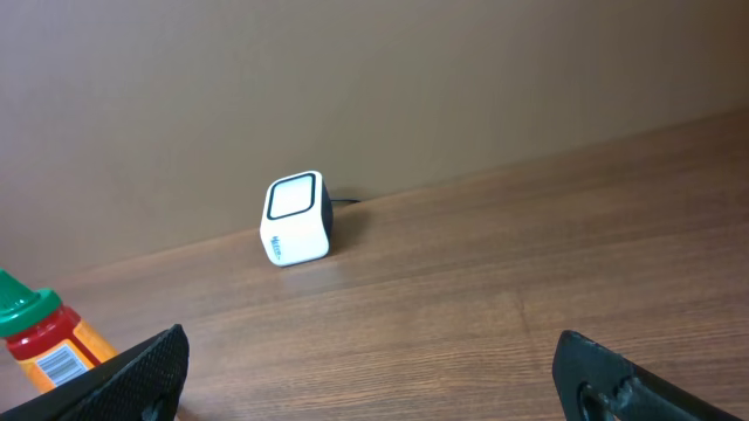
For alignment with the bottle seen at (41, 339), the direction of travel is left.
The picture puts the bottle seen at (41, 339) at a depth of 274 millimeters.
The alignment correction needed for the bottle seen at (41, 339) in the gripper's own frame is 241 millimeters left and 129 millimeters down.
